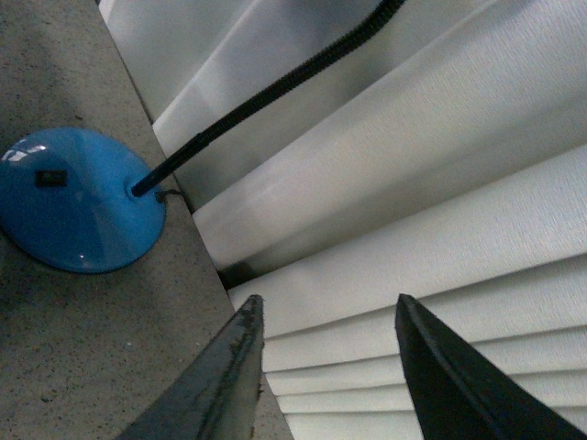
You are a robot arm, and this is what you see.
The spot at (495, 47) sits 19.1 cm from the camera.
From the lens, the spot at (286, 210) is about 32.2 cm away.
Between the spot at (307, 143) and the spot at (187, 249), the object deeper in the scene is the spot at (187, 249).
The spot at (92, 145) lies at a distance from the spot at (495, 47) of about 32.9 cm.
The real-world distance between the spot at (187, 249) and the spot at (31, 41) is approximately 25.5 cm.
